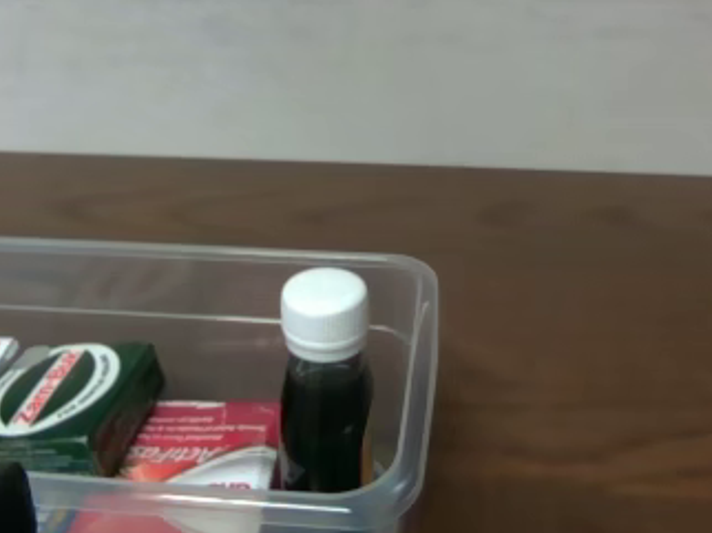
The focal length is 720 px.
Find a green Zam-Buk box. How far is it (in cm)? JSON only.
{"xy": [63, 410], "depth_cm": 27.4}
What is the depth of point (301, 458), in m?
0.260
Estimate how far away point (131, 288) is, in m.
0.319
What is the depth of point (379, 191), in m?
0.577
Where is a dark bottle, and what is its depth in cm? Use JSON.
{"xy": [328, 394], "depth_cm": 24.7}
